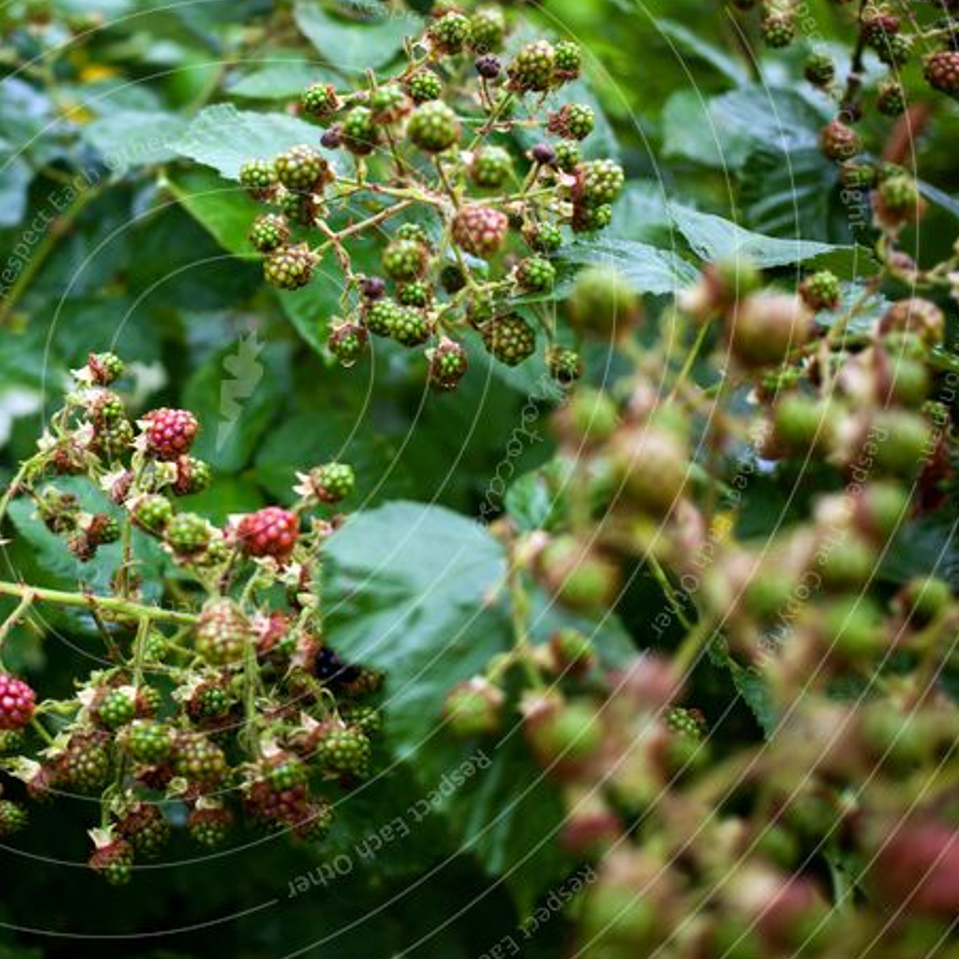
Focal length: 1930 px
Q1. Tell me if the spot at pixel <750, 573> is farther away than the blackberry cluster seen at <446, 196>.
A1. No.

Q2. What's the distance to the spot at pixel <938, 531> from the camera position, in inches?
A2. In this image, the depth of the spot at pixel <938, 531> is roughly 21.2 inches.

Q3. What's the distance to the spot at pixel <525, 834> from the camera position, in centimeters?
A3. Looking through the camera, the spot at pixel <525, 834> is about 47.7 centimeters away.

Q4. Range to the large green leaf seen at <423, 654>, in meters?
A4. In this image, the depth of the large green leaf seen at <423, 654> is roughly 0.449 meters.

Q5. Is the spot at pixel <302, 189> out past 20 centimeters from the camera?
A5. Yes.

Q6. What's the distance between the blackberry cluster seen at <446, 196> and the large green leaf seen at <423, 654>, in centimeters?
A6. The vector from the blackberry cluster seen at <446, 196> to the large green leaf seen at <423, 654> has a length of 11.6 centimeters.

